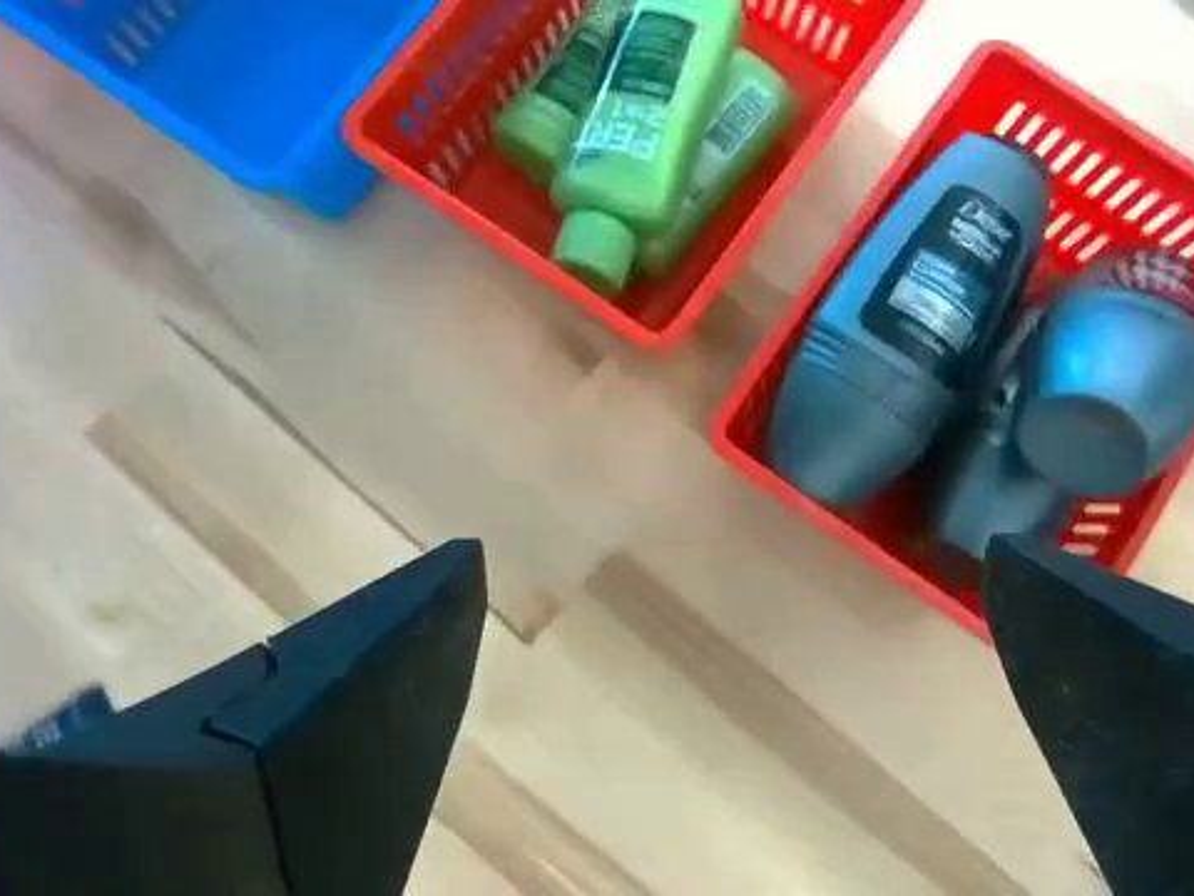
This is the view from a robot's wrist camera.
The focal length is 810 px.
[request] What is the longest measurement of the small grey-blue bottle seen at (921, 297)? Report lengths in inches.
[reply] Estimated 4.3 in.
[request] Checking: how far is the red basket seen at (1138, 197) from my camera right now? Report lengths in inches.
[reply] Maybe 9.9 in.
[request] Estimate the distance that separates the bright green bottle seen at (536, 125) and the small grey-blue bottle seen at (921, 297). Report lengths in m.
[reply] They're about 0.136 m apart.
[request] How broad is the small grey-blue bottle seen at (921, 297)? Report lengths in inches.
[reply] Just about 1.8 in.
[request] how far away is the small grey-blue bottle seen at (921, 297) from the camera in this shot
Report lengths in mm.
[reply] It's 209 mm away.
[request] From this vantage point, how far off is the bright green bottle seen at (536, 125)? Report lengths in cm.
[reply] I'd estimate 25.9 cm.
